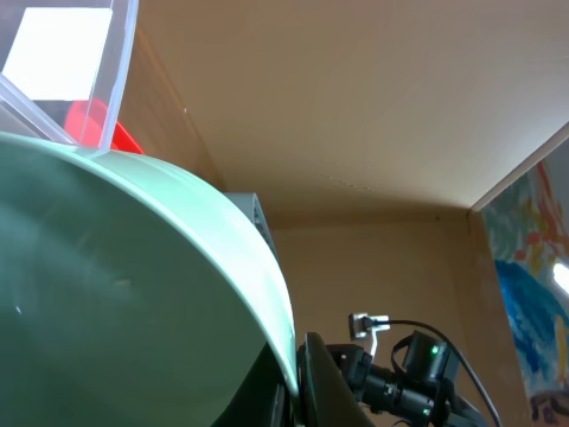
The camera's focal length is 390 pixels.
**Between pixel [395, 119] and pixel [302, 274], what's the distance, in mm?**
Straight line: 616 mm.

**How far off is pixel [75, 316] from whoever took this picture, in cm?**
It's about 13.3 cm away.

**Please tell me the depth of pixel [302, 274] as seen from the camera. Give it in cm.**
Somewhere near 119.9 cm.

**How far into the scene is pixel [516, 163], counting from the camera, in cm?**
89.0 cm.

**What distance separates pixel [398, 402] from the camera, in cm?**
Approximately 52.8 cm.

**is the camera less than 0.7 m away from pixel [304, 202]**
no

